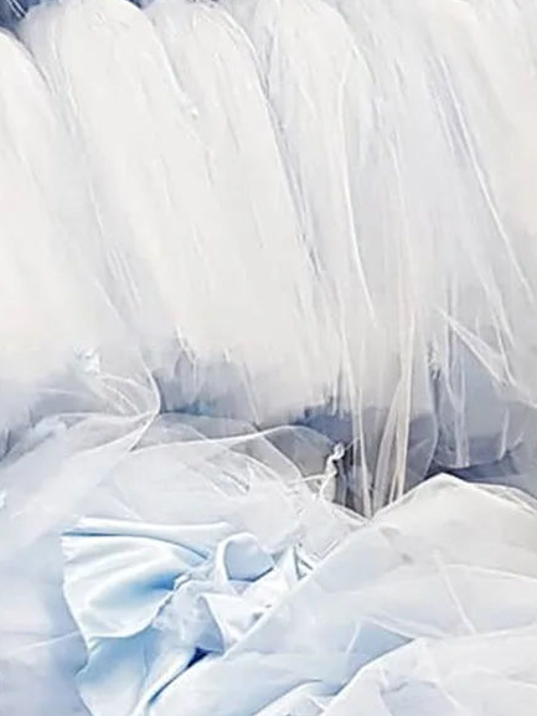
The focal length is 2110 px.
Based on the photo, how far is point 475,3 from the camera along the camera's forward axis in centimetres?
328

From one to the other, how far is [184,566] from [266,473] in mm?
250

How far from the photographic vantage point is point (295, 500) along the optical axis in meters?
2.86

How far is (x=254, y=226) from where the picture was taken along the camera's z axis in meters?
3.01

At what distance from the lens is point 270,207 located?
3013 mm

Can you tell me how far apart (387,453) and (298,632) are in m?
0.58

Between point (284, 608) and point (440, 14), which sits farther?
point (440, 14)

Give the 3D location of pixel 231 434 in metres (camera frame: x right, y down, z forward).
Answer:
(-0.05, 0.11, 3.00)

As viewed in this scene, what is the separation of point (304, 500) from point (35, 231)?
0.52 m

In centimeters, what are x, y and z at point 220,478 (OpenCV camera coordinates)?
(-7, 16, 287)

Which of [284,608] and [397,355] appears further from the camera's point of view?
[397,355]

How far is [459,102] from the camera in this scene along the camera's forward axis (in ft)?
10.5

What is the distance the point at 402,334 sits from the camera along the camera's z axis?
310cm

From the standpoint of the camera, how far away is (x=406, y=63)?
10.4 ft

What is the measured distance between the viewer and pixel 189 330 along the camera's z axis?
290cm

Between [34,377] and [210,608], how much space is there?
40 centimetres

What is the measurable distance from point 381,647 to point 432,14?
106cm

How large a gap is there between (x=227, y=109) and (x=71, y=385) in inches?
18.9

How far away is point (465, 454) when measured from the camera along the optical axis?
3240 mm

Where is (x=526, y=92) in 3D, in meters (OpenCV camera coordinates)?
(0.40, -0.41, 3.23)
